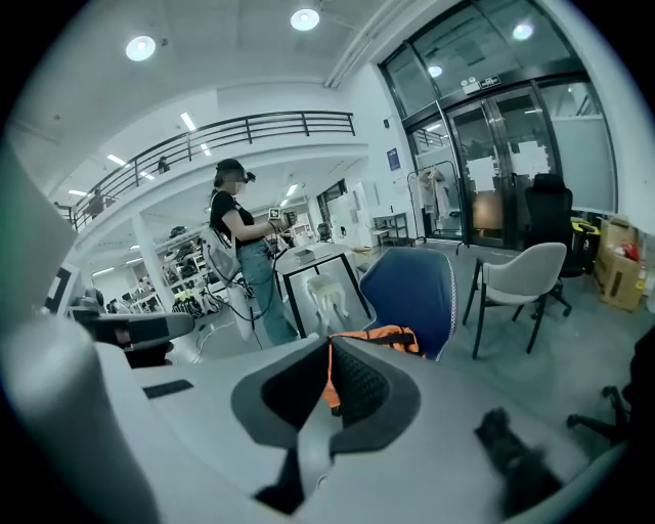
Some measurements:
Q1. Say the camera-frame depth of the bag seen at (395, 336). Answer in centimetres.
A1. roughly 54.9 centimetres

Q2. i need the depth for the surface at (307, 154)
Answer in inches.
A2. roughly 112.3 inches

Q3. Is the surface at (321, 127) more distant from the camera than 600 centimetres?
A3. nope

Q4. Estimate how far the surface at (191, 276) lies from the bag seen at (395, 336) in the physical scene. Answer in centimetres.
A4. roughly 365.3 centimetres

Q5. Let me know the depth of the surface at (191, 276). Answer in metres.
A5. roughly 2.511 metres

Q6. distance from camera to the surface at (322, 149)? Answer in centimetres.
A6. roughly 296.1 centimetres

